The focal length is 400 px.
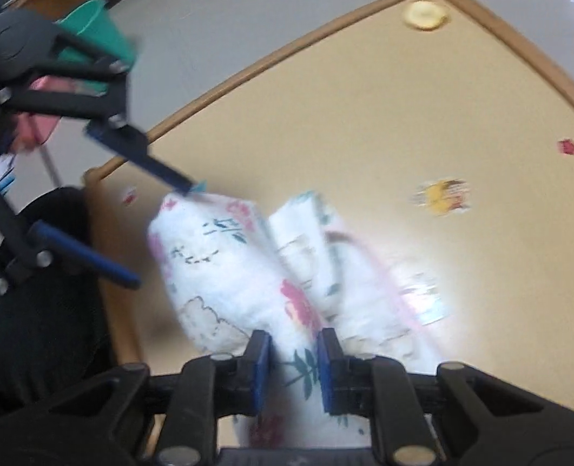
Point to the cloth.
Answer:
(237, 271)

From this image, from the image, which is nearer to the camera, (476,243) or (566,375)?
(566,375)

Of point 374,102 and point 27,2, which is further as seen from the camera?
point 27,2

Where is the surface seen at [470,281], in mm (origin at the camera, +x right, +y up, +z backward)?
(107, -28, -217)

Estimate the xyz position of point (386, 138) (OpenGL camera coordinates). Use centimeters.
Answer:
(6.9, 6.6, -27.0)

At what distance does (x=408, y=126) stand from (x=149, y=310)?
0.227 m

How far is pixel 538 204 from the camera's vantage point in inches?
8.57

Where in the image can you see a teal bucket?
(91, 30)

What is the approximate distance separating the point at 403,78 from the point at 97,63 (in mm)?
219

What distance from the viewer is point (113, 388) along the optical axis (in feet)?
0.254

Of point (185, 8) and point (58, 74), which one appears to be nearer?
point (58, 74)

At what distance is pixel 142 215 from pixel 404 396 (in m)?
0.284

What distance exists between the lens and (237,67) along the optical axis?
1.046 m

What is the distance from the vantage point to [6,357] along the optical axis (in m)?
0.350

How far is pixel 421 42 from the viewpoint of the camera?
29.3 cm

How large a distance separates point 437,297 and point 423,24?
23.1 cm

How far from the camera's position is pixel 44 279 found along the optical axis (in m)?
0.356

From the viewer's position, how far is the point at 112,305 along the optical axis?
0.925 ft

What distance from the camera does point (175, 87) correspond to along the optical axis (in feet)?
3.636
